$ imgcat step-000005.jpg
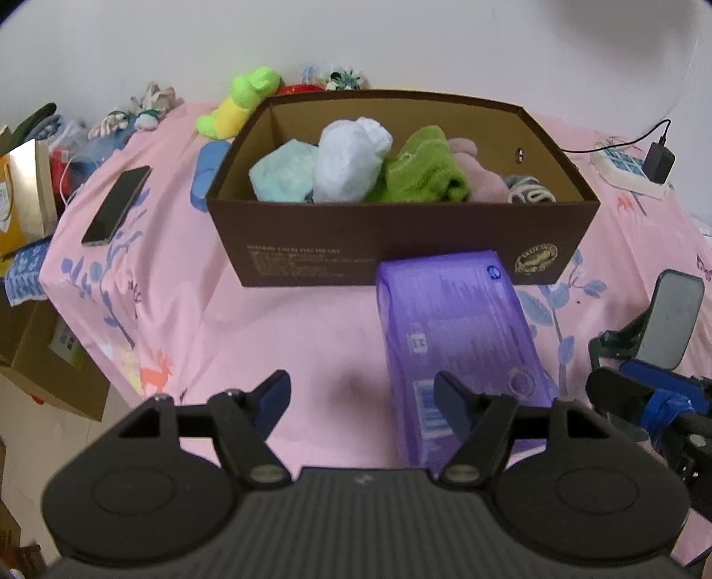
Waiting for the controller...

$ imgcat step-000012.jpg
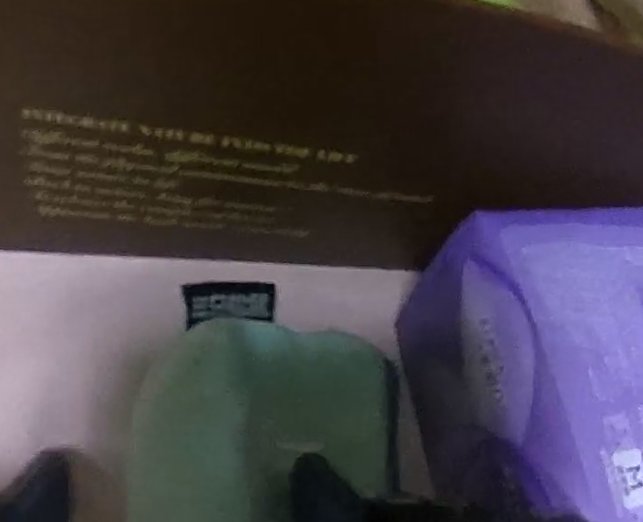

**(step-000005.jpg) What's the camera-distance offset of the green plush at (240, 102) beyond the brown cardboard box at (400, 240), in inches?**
8.2 inches

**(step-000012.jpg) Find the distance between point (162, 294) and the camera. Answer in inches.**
7.4 inches

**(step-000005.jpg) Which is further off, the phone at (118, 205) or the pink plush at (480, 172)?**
the phone

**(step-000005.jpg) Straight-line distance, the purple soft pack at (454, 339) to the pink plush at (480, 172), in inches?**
5.3 inches

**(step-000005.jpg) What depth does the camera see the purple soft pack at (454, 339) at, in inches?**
8.2 inches

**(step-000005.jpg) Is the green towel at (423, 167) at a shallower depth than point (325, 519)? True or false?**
false

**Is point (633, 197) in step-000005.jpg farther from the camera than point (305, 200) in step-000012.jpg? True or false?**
true

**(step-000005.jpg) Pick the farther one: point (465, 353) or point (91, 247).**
point (91, 247)

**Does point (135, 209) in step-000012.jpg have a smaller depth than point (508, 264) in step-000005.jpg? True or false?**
true

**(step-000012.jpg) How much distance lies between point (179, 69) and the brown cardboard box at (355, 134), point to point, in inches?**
1.6 inches

